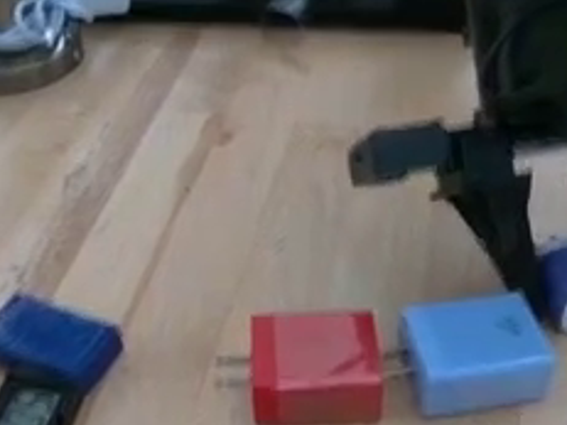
Query: Is it untrue that the dark blue block at 50,340 is not right of the red block at 317,367?
Result: no
Query: After turning the image 90 degrees clockwise, is the dark blue block at 50,340 below or above the red block at 317,367?
Result: above
